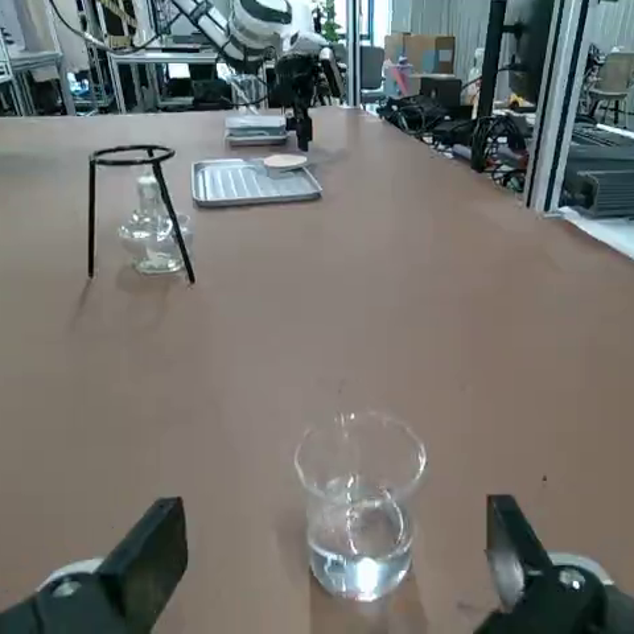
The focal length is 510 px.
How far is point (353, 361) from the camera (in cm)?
41.8
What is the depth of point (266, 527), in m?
0.276
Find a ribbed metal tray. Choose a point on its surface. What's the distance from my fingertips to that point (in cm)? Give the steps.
Where the fingertips would meet: at (340, 498), depth ≈ 15.6 cm
Ribbed metal tray: at (227, 181), depth ≈ 87.0 cm
Ahead = object depth - fingertip depth = 87.0 - 15.6 = 71.4 cm
Right of the fingertips ≈ -23.2 cm
Down from the fingertips ≈ -28.9 cm
Total distance = √(ahead² + right² + down²) = √(71.4² + (-23.2)² + (-28.9)²) = 80.4 cm
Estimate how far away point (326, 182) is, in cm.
89.6
